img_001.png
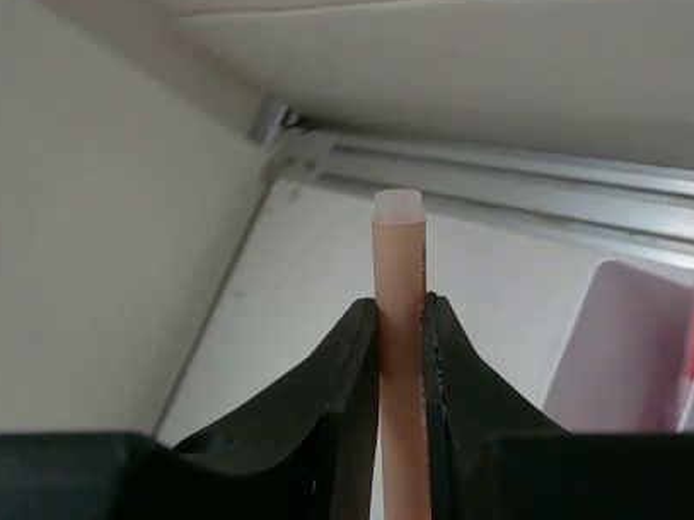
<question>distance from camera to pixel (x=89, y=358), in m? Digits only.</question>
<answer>0.575</answer>
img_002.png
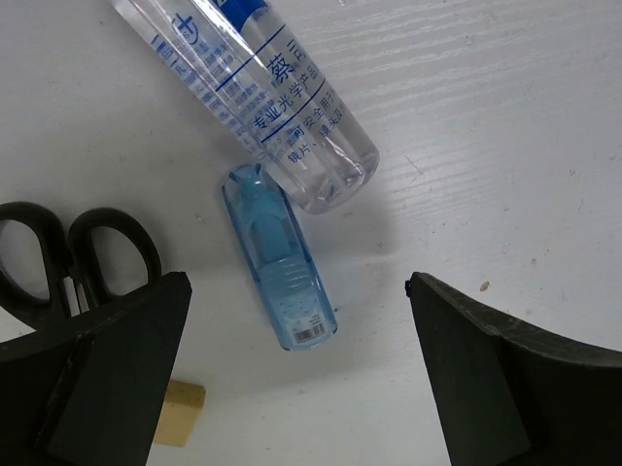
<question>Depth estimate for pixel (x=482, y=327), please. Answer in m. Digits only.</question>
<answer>0.088</answer>
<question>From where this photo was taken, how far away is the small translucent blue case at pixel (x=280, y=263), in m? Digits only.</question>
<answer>0.143</answer>
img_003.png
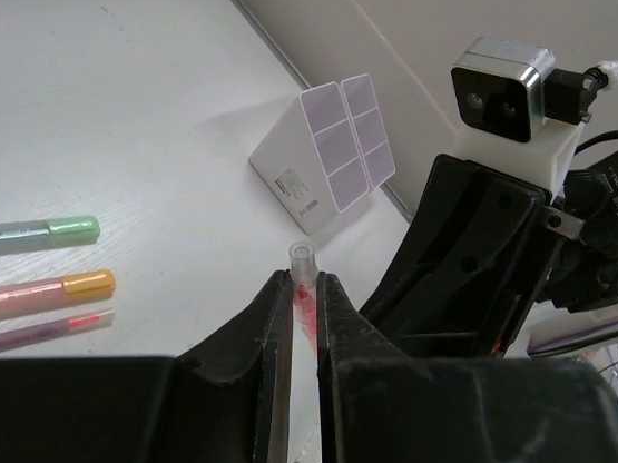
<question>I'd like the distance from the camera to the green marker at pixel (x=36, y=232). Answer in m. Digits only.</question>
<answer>0.393</answer>
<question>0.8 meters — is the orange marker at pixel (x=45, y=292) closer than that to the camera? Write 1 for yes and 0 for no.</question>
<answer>1</answer>
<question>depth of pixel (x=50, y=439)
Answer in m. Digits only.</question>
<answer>0.031</answer>
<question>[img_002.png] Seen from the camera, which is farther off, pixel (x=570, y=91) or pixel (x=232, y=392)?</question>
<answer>pixel (x=232, y=392)</answer>
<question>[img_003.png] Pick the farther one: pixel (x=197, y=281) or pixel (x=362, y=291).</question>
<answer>pixel (x=362, y=291)</answer>
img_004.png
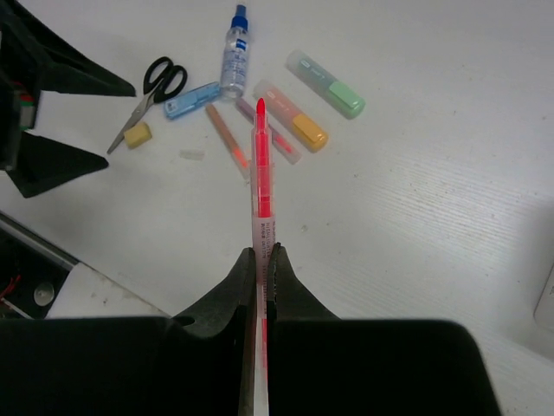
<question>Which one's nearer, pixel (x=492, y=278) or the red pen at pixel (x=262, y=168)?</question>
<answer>red pen at pixel (x=262, y=168)</answer>
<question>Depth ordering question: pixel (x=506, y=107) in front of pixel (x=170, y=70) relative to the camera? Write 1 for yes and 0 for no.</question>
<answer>1</answer>
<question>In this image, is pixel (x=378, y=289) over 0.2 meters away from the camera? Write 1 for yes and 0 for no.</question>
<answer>1</answer>
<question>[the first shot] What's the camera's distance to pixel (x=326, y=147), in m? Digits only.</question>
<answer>0.636</answer>
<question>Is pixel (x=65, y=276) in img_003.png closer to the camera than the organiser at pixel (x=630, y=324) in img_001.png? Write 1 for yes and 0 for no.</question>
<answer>0</answer>
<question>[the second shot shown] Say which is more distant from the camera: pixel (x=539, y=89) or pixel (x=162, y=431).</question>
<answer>pixel (x=162, y=431)</answer>
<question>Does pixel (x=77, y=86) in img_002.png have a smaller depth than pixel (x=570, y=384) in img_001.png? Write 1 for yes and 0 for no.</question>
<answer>1</answer>
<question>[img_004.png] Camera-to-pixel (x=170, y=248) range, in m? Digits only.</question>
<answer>0.417</answer>
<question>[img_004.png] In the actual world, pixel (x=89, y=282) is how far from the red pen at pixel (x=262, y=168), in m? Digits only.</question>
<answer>0.394</answer>
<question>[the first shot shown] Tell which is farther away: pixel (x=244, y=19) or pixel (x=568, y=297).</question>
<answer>pixel (x=244, y=19)</answer>
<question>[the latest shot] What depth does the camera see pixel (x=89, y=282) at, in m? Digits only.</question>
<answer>0.429</answer>
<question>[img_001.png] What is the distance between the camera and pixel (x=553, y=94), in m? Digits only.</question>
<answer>0.410</answer>
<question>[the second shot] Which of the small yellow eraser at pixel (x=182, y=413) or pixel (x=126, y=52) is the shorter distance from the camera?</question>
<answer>pixel (x=126, y=52)</answer>
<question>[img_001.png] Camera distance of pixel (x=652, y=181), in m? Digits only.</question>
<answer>0.427</answer>
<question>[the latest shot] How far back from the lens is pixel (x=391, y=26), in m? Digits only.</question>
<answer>0.417</answer>
